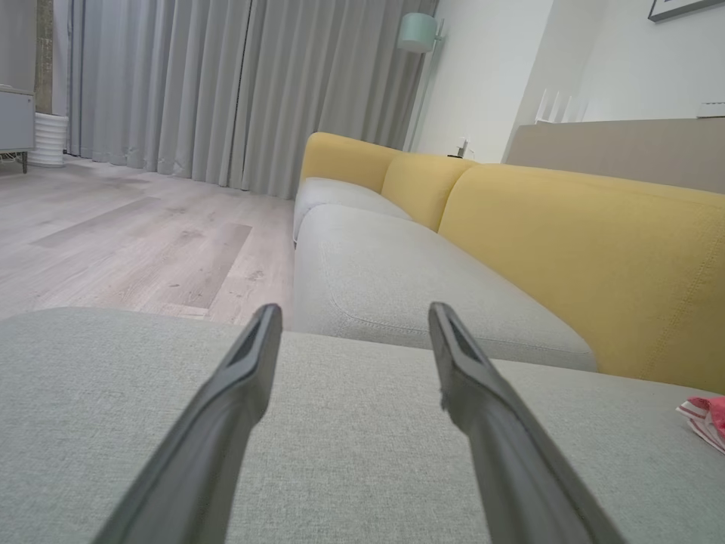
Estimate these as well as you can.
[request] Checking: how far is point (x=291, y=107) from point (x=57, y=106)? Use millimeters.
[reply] 1927 millimeters
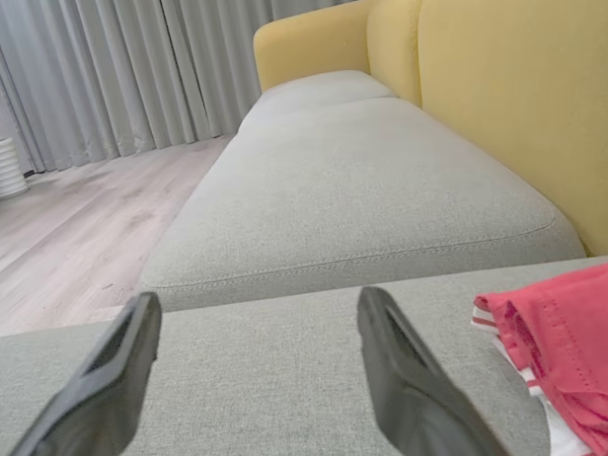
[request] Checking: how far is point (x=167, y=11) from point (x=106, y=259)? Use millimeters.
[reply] 2372 millimeters
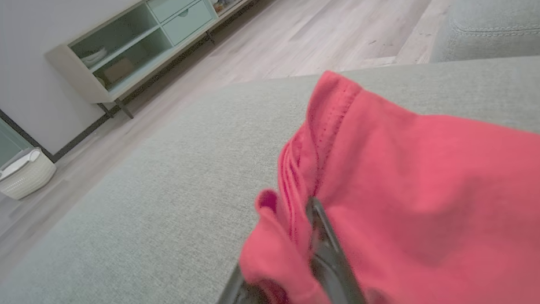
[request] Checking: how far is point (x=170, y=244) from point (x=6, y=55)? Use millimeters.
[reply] 2112 millimeters
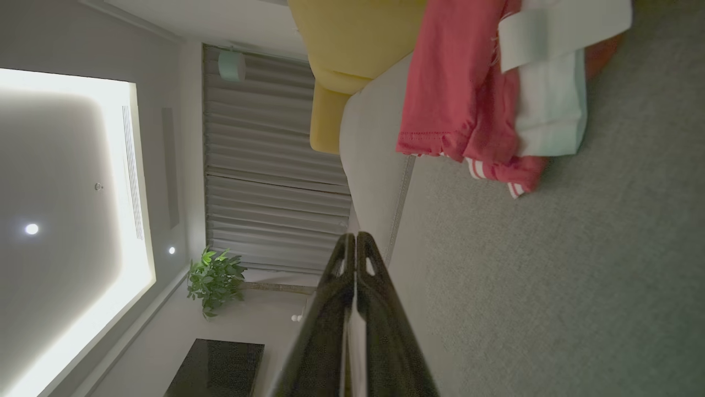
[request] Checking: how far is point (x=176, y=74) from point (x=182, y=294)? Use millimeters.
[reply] 2688 millimeters
